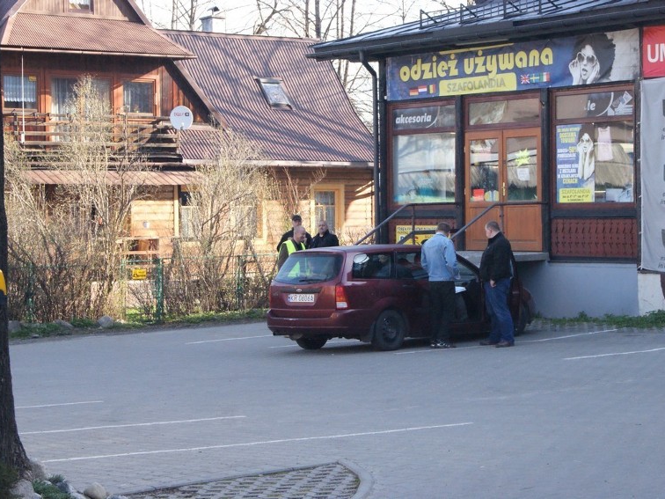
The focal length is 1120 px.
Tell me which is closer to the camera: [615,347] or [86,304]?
[615,347]

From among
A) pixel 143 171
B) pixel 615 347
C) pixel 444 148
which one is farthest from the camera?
pixel 143 171

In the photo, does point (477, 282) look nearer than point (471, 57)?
Yes

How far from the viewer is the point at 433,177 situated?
2338cm

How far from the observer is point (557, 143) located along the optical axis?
69.1 ft

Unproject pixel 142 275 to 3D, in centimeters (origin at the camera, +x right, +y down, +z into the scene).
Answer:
(-372, 50, 2203)

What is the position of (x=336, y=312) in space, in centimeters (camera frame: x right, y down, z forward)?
(6, 90, 1588)

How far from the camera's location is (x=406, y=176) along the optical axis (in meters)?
23.9

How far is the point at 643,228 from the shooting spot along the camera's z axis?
19.5 meters

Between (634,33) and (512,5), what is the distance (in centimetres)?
260

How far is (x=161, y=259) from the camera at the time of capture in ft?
72.6

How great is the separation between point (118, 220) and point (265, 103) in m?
15.2

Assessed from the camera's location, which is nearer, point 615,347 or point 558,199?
point 615,347

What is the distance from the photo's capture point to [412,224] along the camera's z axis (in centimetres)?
2259

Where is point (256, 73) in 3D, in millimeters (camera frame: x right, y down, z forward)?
(-2558, -5914, 37759)

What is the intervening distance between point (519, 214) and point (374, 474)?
1415 centimetres

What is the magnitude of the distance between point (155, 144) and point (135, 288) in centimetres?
937

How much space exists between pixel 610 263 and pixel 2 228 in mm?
14777

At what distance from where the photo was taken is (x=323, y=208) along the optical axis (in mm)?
36405

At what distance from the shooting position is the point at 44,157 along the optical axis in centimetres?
2801

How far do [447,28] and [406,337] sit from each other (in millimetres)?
7385

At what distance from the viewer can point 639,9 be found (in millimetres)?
18689

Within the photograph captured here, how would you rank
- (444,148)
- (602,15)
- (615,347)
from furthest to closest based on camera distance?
(444,148), (602,15), (615,347)
